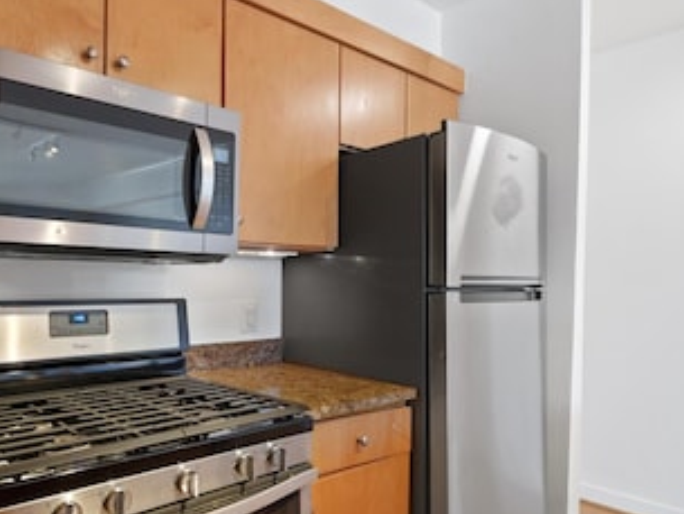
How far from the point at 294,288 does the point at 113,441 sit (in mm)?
1256

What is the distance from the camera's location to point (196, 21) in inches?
59.0

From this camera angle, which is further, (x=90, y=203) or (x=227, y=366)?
(x=227, y=366)

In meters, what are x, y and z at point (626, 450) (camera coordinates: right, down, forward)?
(1.50, 1.10, 3.35)

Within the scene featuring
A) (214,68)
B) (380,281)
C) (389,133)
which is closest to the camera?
(214,68)

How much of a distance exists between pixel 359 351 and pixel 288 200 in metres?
0.60

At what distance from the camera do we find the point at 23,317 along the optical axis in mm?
1243

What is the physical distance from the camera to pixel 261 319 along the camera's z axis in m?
2.09

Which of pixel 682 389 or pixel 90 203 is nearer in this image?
pixel 90 203

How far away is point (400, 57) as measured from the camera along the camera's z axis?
2.28 meters

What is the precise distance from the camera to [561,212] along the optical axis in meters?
2.45

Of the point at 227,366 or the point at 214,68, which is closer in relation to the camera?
the point at 214,68

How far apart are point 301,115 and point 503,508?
60.8 inches

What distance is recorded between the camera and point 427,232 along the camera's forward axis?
70.5 inches

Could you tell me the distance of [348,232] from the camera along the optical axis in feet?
6.51

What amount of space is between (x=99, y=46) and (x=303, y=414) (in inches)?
42.9

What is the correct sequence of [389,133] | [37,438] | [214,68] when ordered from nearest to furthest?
[37,438], [214,68], [389,133]

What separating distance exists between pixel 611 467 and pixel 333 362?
2.23 meters

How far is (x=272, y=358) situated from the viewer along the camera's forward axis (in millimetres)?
2109

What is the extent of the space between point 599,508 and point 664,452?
0.49 metres

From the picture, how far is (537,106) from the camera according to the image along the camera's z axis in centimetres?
256

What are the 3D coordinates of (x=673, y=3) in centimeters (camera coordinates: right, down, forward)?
(150, -121, 306)

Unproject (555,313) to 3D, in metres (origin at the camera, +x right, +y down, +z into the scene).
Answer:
(0.83, 0.25, 2.45)
